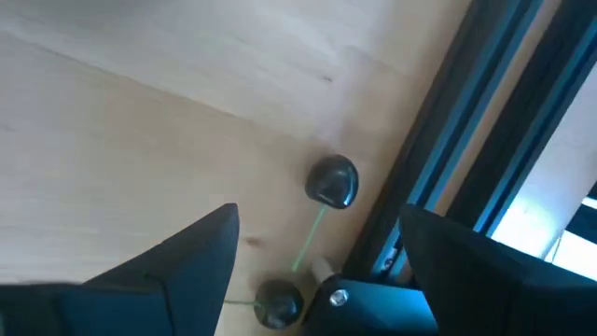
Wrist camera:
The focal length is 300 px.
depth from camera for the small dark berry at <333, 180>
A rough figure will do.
About 136mm.
